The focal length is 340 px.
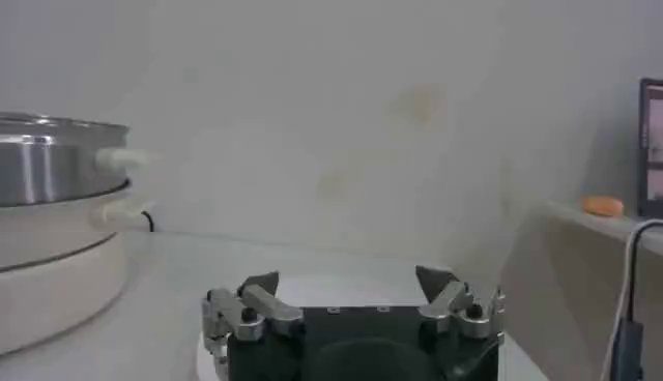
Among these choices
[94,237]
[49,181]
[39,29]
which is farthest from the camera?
[39,29]

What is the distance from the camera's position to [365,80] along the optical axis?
2.158 feet

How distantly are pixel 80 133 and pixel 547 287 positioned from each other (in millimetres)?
859

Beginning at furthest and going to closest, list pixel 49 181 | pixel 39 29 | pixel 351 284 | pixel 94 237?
pixel 39 29, pixel 351 284, pixel 94 237, pixel 49 181

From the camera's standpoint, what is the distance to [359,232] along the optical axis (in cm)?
71.9

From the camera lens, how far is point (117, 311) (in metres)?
0.431

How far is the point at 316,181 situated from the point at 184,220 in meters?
0.289

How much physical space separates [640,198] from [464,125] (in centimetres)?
36.8

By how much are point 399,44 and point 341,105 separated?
0.513ft

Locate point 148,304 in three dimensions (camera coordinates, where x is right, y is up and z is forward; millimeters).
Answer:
(-250, -143, 454)

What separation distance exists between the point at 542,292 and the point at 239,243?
2.153ft

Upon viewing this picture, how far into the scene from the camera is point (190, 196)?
70.8cm

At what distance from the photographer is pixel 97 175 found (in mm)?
375

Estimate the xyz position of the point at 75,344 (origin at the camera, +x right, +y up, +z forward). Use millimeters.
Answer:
(-279, -157, 364)

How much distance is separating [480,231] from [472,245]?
34mm

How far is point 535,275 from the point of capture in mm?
732

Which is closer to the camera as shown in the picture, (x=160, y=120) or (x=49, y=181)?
(x=49, y=181)

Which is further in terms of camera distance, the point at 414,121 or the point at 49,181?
the point at 414,121

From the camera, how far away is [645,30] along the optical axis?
0.645 m

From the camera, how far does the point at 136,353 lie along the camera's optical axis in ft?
1.180

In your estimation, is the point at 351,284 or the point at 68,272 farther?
the point at 351,284

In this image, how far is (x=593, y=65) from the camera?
65.2 cm

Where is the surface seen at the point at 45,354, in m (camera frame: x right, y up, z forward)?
(-0.294, -0.159, 0.344)
